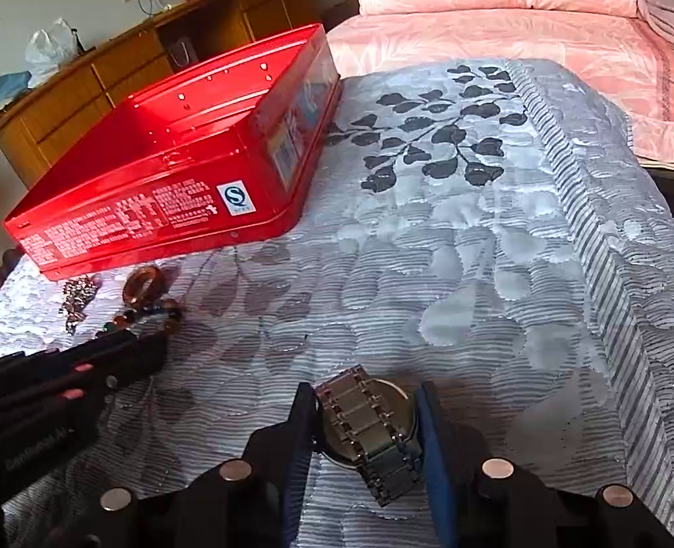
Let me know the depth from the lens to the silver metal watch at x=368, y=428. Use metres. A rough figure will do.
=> 0.11 metres
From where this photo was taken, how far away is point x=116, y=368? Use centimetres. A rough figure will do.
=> 15 centimetres
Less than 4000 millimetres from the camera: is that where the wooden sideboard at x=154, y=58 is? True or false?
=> True
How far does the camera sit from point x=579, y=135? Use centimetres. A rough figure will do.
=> 21 centimetres
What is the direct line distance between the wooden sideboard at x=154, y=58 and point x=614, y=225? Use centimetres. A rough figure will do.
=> 197 centimetres
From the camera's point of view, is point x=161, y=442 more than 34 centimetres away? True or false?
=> False
